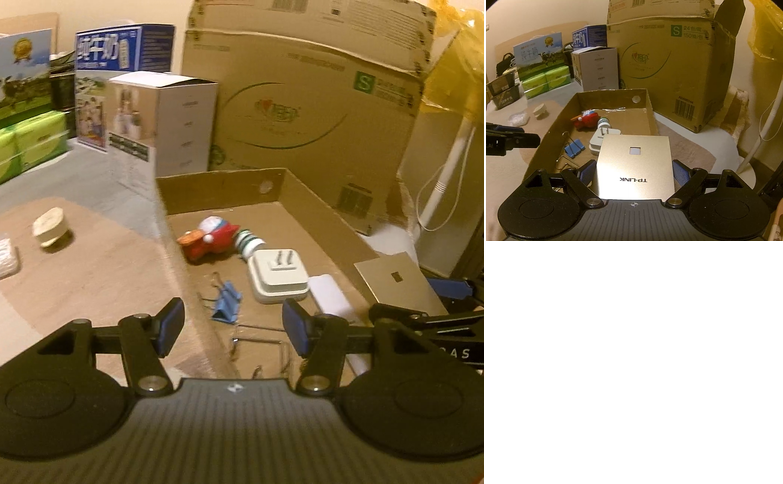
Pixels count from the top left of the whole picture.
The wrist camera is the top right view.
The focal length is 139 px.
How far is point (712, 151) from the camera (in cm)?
27.6
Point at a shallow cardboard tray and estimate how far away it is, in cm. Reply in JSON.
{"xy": [605, 96], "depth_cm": 39.2}
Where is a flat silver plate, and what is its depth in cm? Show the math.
Location: (634, 167)
Edges: (596, 166), (672, 169)
Size in the image = sqrt((672 - 596)**2 + (169 - 166)**2) = 76 px
Real size ~ 7.3 cm
Distance = focal length * real size / size in the image = 139 * 7.3 / 76 = 13.4 cm
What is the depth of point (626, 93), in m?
0.390
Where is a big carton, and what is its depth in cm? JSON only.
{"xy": [671, 74], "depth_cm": 30.4}
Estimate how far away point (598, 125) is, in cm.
31.2
